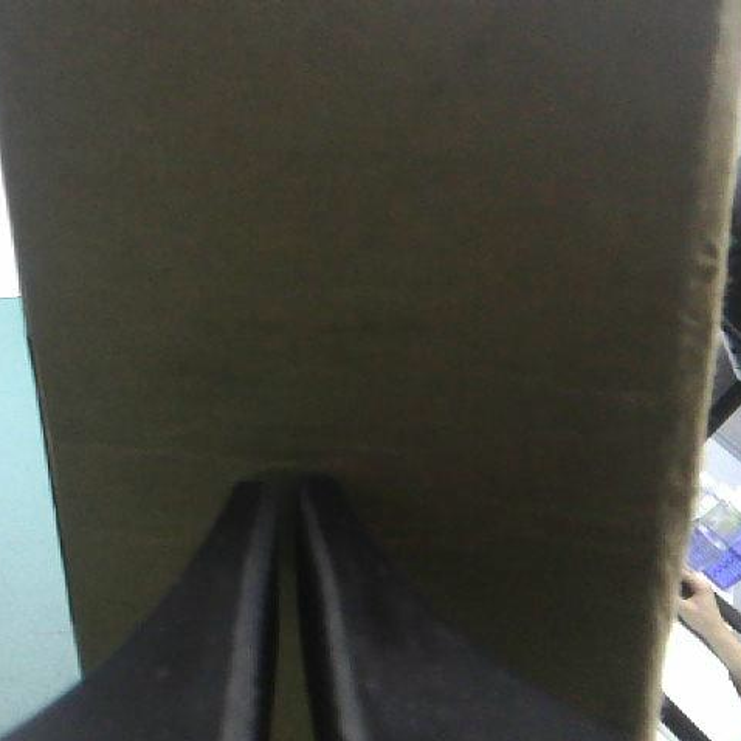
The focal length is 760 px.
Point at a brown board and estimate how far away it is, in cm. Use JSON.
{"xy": [361, 264], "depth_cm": 10.5}
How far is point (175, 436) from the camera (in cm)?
11.9
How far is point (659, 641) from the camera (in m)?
0.111
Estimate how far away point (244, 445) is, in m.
0.116
